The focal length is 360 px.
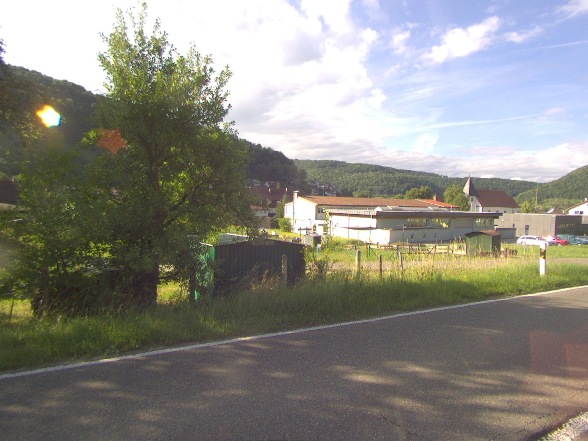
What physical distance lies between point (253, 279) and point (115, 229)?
2.69m

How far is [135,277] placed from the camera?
640 centimetres

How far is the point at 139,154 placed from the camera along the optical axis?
22.0ft

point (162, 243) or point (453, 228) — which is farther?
point (453, 228)

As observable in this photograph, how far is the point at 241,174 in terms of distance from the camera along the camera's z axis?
25.3ft

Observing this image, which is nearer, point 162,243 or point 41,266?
point 162,243

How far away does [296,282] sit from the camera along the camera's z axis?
7608 millimetres

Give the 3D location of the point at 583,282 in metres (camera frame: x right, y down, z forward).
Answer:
(7.65, 1.57, 9.92)

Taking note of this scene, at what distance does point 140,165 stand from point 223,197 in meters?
1.67

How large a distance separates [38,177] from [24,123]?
13.3 feet

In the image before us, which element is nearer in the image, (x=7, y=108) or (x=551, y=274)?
(x=7, y=108)

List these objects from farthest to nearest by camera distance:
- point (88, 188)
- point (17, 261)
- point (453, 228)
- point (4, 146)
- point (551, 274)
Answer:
point (453, 228)
point (551, 274)
point (88, 188)
point (17, 261)
point (4, 146)

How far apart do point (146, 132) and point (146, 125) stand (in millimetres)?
274

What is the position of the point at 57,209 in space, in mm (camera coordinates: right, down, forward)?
(-3389, -147, 5029)

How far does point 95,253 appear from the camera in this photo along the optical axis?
6.76 m

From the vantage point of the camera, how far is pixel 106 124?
5646 millimetres

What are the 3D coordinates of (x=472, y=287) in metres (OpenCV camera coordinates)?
(3.90, 1.41, 8.09)

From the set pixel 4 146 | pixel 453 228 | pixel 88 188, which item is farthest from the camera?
pixel 453 228

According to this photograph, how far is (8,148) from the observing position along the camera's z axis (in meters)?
5.48

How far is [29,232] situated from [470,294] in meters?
8.37

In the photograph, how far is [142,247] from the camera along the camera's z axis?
5448mm

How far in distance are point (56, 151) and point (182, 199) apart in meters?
2.43

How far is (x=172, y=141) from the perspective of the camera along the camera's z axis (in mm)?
5768
